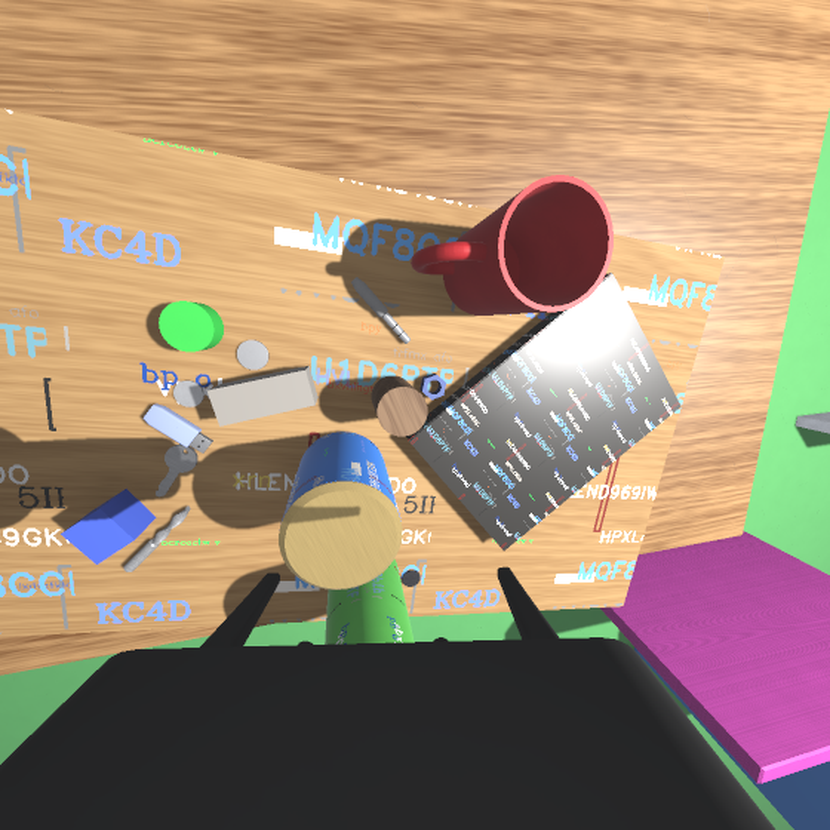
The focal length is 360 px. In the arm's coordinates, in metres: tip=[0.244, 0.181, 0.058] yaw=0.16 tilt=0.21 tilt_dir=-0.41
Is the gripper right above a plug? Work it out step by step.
Plug: pixel (378, 307)
Going straight down, the gripper lands at: (375, 501)
Gap right in the picture ~ 0.015 m
Gap up in the picture ~ 0.114 m
Picture right, in the arm's axes = (cos(yaw), sin(yaw)) = (cos(0.16), sin(0.16)) = (0.987, 0.159)
Picture up, in the arm's axes = (-sin(yaw), cos(yaw)) = (-0.159, 0.987)
Move = gap right * picture right + gap up * picture up = 0.015 * (0.987, 0.159) + 0.114 * (-0.159, 0.987) = (-0.003, 0.115) m
Target = tip + move = (0.244, 0.181) + (-0.003, 0.115) = (0.241, 0.296) m
Length of the move = sqrt((-0.003)**2 + 0.115**2) = 0.115 m
Lined up (within 0.02 m)? 0.115 >= 0.02, so no
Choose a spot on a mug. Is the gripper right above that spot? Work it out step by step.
Mug: pixel (537, 252)
Going straight down, the gripper lands at: (375, 501)
Gap right in the picture ~ 0.134 m
Gap up in the picture ~ 0.152 m
Picture right, in the arm's axes = (cos(yaw), sin(yaw)) = (cos(0.16), sin(0.16)) = (0.987, 0.159)
Picture up, in the arm's axes = (-sin(yaw), cos(yaw)) = (-0.159, 0.987)
Move = gap right * picture right + gap up * picture up = 0.134 * (0.987, 0.159) + 0.152 * (-0.159, 0.987) = (0.108, 0.171) m
Target = tip + move = (0.244, 0.181) + (0.108, 0.171) = (0.352, 0.352) m
Length of the move = sqrt(0.108**2 + 0.171**2) = 0.202 m
Lined up (within 0.02 m)? 0.202 >= 0.02, so no
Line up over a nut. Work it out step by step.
Nut: pixel (435, 393)
Going straight down, the gripper lands at: (375, 501)
Gap right in the picture ~ 0.061 m
Gap up in the picture ~ 0.042 m
Picture right, in the arm's axes = (cos(yaw), sin(yaw)) = (cos(0.16), sin(0.16)) = (0.987, 0.159)
Picture up, in the arm's axes = (-sin(yaw), cos(yaw)) = (-0.159, 0.987)
Move = gap right * picture right + gap up * picture up = 0.061 * (0.987, 0.159) + 0.042 * (-0.159, 0.987) = (0.054, 0.051) m
Target = tip + move = (0.244, 0.181) + (0.054, 0.051) = (0.298, 0.232) m
Length of the move = sqrt(0.054**2 + 0.051**2) = 0.074 m
Lined up before moving (within 0.02 m)? 0.074 >= 0.02, so no
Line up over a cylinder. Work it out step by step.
Cylinder: pixel (399, 406)
Going straight down, the gripper lands at: (375, 501)
Gap right in the picture ~ 0.023 m
Gap up in the picture ~ 0.044 m
Picture right, in the arm's axes = (cos(yaw), sin(yaw)) = (cos(0.16), sin(0.16)) = (0.987, 0.159)
Picture up, in the arm's axes = (-sin(yaw), cos(yaw)) = (-0.159, 0.987)
Move = gap right * picture right + gap up * picture up = 0.023 * (0.987, 0.159) + 0.044 * (-0.159, 0.987) = (0.016, 0.047) m
Target = tip + move = (0.244, 0.181) + (0.016, 0.047) = (0.260, 0.228) m
Length of the move = sqrt(0.016**2 + 0.047**2) = 0.050 m
Lined up before moving (within 0.02 m)? 0.050 >= 0.02, so no
